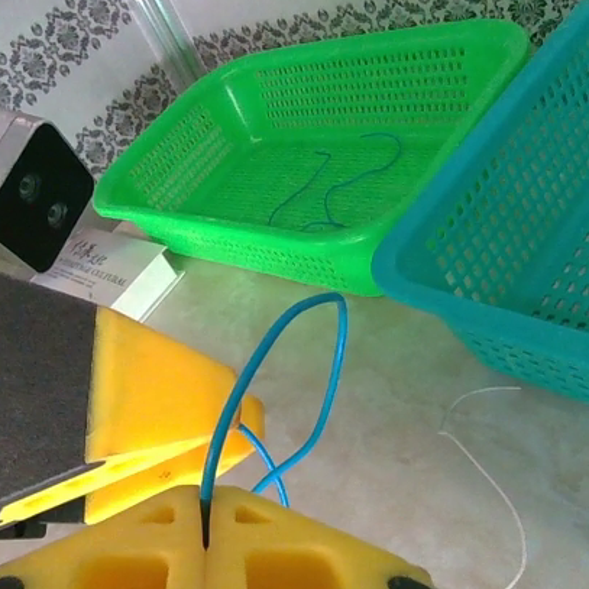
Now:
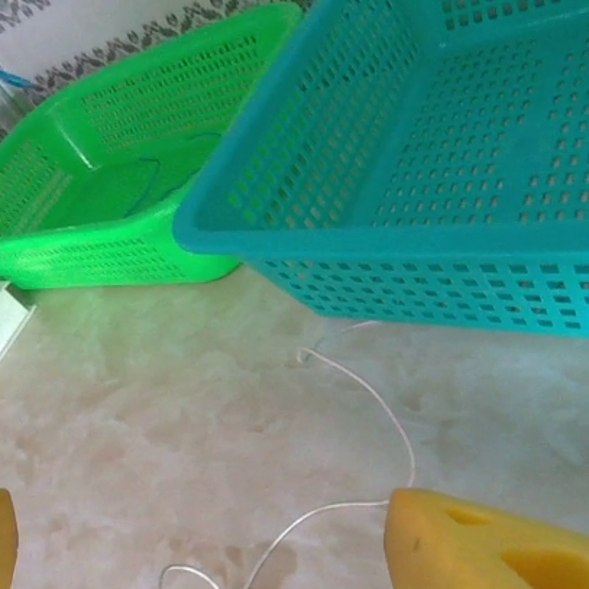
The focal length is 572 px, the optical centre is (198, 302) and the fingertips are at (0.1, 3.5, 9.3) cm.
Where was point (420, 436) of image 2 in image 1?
[574, 518]
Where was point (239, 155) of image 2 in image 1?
[447, 201]
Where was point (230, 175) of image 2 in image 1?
[434, 221]
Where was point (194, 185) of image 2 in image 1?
[397, 226]
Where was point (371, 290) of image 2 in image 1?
[545, 373]
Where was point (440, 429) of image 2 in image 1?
out of view
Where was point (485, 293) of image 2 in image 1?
out of view
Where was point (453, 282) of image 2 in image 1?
out of view
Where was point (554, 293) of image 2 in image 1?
out of view
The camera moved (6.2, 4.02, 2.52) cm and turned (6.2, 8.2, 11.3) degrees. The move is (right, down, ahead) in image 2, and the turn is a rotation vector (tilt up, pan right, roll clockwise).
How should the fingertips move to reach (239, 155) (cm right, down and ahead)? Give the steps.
Match in image 1: (447, 201)
Lens distortion: small
Without the rotation = (447, 201) rotated by (-6.2, -8.2, -11.3) degrees = (335, 231)
Parallax in x = 335 - 239 = 96 px
Pixels from centre = 335 - 198 = 137 px
Depth = (focal length * move right - pixels from centre * move ahead) / parallax = (572 * 6.2 - 137 * 2.52) / 96 = (3546.4 - 345.24) / 96 = 3201.16 / 96 = 33.3 cm
Right of the camera = (x - centre x) * depth / focal length = (239 - 198) * 33.3 / 572 = 2.4 cm
Down from the camera = (y - centre y) * depth / focal length = (155 - 302) * 33.3 / 572 = -8.6 cm
From the fingertips = (right, down, depth) - fingertips = (2.4, -8.6, 33.3) - (0.1, 3.5, 9.3) = (2.3, -12.1, 24.0) cm
Between the fingers? no
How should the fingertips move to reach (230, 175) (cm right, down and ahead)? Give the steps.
Match in image 1: (434, 221)
Lens distortion: small
Without the rotation = (434, 221) rotated by (-6.2, -8.2, -11.3) degrees = (328, 251)
Parallax in x = 328 - 230 = 98 px
Pixels from centre = 328 - 198 = 130 px
Depth = (focal length * move right - pixels from centre * move ahead) / parallax = (572 * 6.2 - 130 * 2.52) / 98 = (3546.4 - 327.6) / 98 = 3218.8 / 98 = 32.8 cm
Right of the camera = (x - centre x) * depth / focal length = (230 - 198) * 32.8 / 572 = 1.8 cm
Down from the camera = (y - centre y) * depth / focal length = (175 - 302) * 32.8 / 572 = -7.3 cm
From the fingertips = (right, down, depth) - fingertips = (1.8, -7.3, 32.8) - (0.1, 3.5, 9.3) = (1.7, -10.8, 23.5) cm
Between the fingers? no
